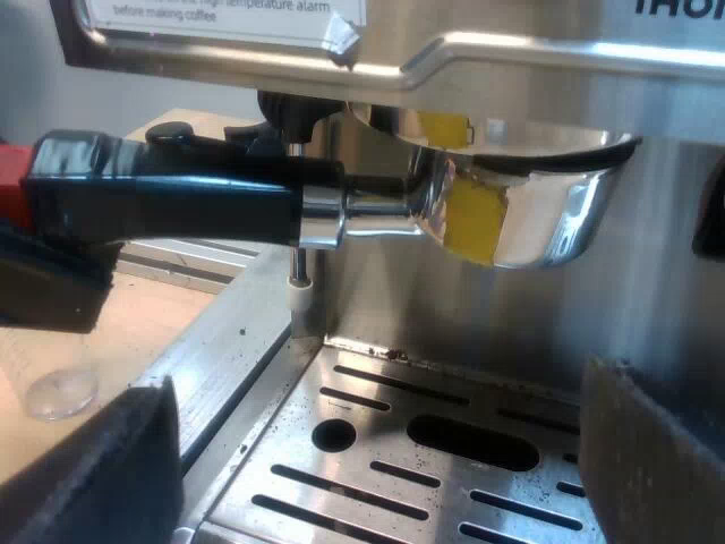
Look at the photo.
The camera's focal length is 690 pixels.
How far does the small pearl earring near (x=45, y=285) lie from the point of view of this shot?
I can't spot any small pearl earring.
At which pixel can you see the shiny metal holder, and how far away, in cm?
(x=532, y=215), 20.2 centimeters
